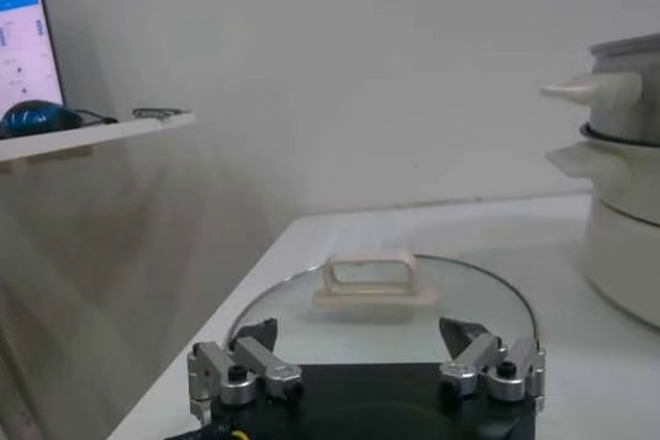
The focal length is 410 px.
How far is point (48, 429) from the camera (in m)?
1.106
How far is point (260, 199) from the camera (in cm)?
76.2
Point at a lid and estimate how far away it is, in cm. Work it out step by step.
Location: (363, 327)
Endpoints: (244, 312), (530, 306)
Size in the image = sqrt((530 - 244)**2 + (312 - 306)**2) = 286 px
Actual size ~ 28.7 cm
Depth = focal length * actual size / size in the image = 410 * 28.7 / 286 = 41.1 cm
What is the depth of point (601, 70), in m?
0.320
